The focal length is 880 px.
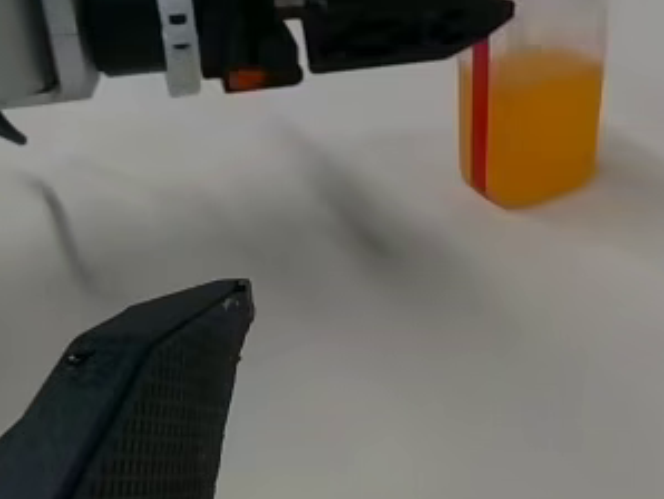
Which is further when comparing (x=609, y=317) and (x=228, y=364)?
(x=609, y=317)

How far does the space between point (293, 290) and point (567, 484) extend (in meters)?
0.132

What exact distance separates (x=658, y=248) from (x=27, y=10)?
246mm

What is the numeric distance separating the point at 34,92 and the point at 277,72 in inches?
3.20

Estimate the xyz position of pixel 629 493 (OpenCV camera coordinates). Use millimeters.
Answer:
(86, 71, 247)

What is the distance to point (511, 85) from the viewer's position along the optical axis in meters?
0.345

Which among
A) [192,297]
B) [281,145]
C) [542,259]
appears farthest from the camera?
[281,145]

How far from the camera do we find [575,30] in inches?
13.42

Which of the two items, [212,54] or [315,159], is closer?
[212,54]

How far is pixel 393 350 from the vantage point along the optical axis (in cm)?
30.7

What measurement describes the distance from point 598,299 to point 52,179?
0.259 meters

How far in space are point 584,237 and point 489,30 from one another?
96 millimetres

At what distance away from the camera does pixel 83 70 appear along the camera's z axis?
308mm

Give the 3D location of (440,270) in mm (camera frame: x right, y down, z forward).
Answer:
(43, 8, 345)

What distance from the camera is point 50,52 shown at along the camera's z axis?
0.305 metres

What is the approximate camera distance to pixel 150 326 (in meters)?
0.083

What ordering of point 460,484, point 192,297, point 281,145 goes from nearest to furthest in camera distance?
point 192,297
point 460,484
point 281,145

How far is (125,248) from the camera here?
1.234ft

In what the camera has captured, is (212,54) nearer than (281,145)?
Yes

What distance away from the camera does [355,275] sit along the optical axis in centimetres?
34.6

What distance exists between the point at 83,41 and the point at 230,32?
48mm

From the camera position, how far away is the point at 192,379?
3.38 inches

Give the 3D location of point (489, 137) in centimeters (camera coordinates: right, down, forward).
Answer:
(6.6, -4.7, 36.2)
